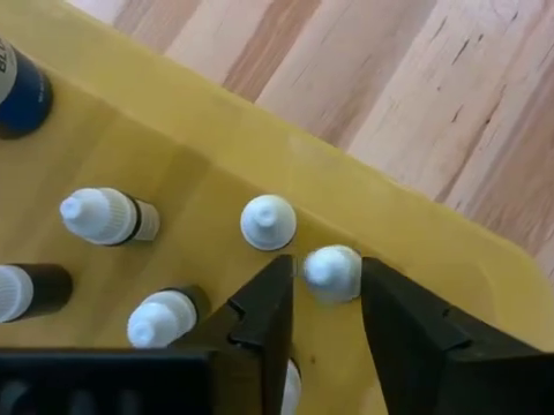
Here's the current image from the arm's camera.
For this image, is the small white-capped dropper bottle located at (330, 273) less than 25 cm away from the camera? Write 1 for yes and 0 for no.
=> 1
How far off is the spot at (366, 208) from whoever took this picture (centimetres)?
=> around 15.2 cm
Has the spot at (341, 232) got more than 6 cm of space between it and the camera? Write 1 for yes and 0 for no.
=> 1
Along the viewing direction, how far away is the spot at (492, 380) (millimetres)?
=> around 42 mm
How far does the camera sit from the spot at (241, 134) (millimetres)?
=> around 157 mm
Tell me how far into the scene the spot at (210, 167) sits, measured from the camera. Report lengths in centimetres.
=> around 15.5 cm
